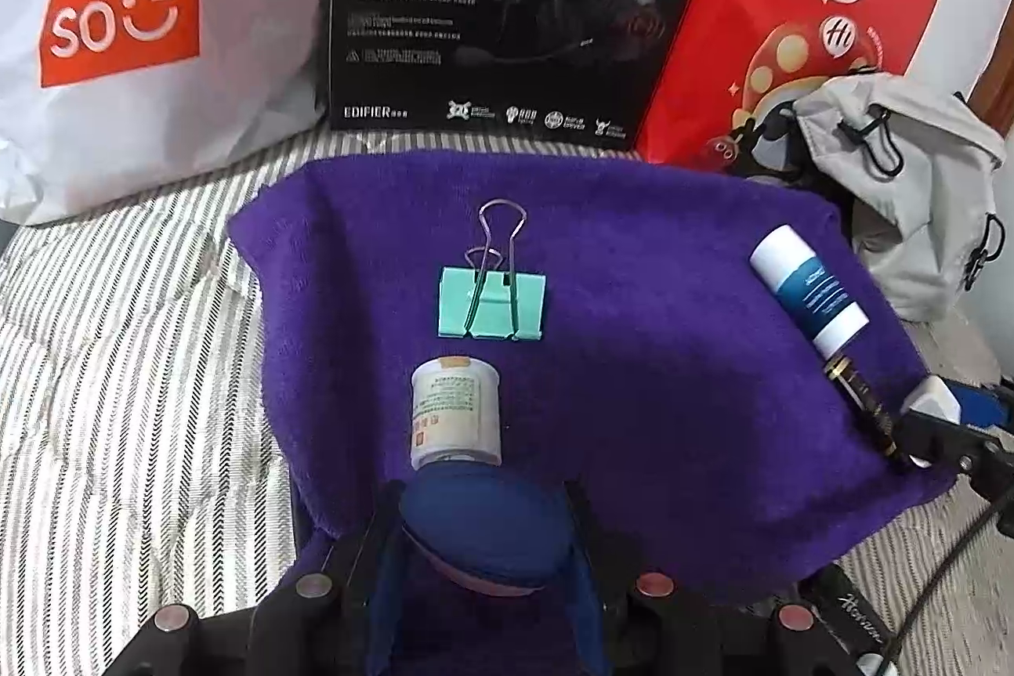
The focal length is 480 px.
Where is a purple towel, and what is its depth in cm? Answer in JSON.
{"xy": [647, 392], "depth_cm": 19.3}
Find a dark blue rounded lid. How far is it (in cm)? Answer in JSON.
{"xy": [483, 529], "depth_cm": 9.4}
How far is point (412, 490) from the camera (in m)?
0.100
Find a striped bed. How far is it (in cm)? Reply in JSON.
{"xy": [99, 424], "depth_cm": 15.0}
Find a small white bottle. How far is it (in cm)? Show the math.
Pixel: (457, 412)
Opposite edges: (411, 413), (499, 413)
Size in pixels = 499 - 411 = 88 px
Physical size ≈ 2.7 cm
Depth = focal length * physical size / size in pixels = 480 * 2.7 / 88 = 14.7 cm
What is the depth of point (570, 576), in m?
0.095
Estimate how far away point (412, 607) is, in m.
0.135
